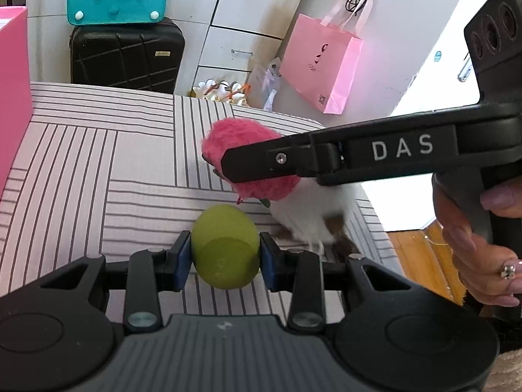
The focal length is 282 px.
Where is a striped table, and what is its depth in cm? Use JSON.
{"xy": [90, 167], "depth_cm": 21.2}
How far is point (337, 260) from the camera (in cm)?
22.1
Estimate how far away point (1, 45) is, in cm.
12.7
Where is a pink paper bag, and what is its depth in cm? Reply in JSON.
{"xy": [323, 65], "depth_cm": 79.2}
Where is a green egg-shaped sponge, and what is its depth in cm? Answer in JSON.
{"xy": [224, 256], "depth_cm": 12.8}
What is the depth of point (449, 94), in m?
0.602
